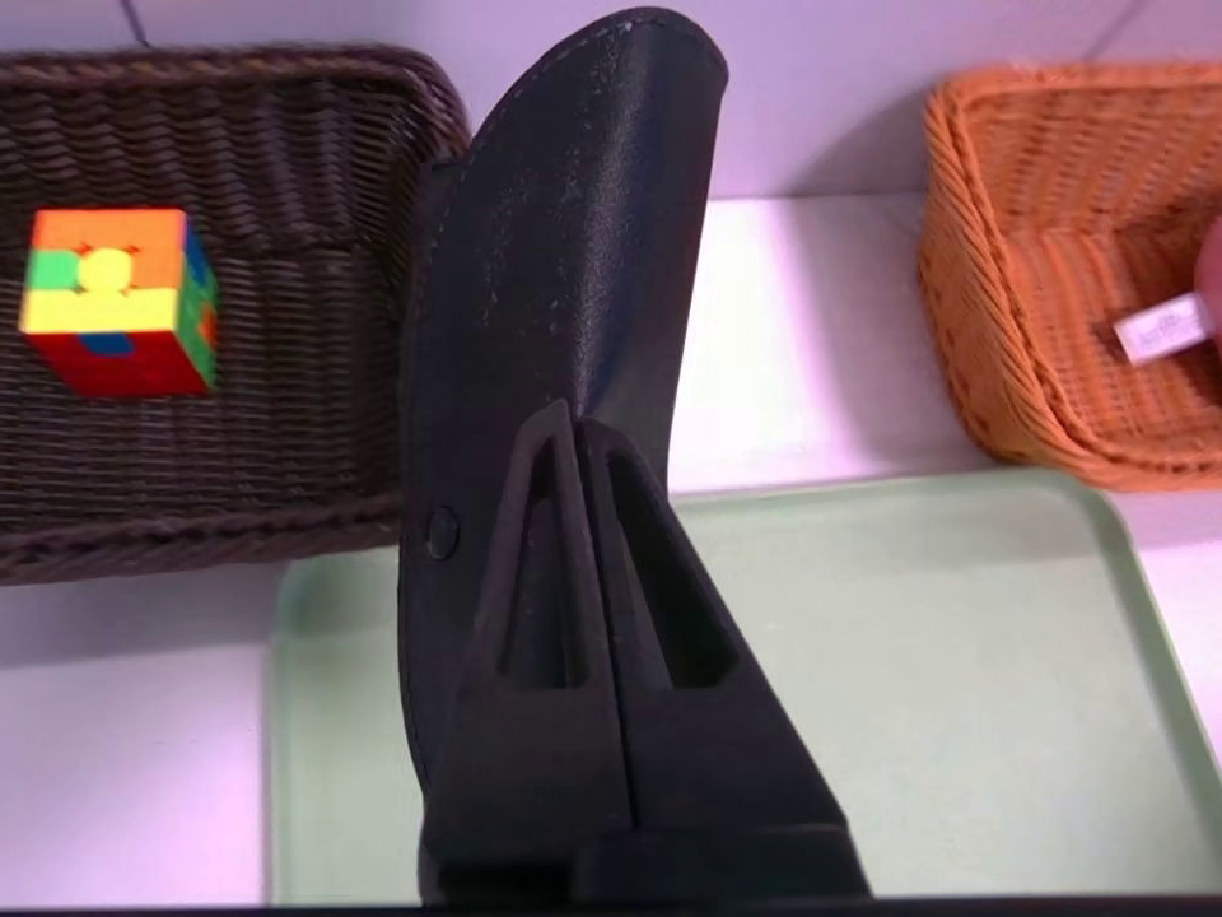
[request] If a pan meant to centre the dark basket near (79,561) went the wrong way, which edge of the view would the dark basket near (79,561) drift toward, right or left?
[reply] left
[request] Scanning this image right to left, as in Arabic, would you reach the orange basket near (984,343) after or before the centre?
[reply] before
